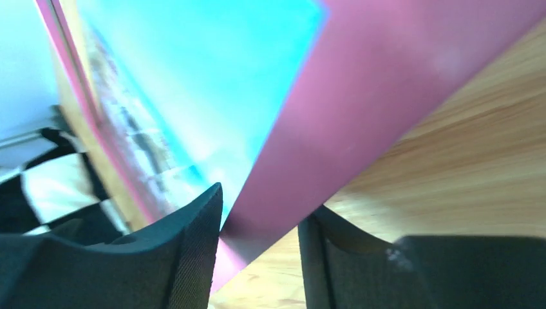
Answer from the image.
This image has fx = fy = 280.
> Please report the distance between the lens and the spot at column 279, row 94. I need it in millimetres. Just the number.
135
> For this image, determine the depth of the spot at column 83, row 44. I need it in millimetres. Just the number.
347
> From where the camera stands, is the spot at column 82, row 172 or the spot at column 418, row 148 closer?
spot at column 418, row 148
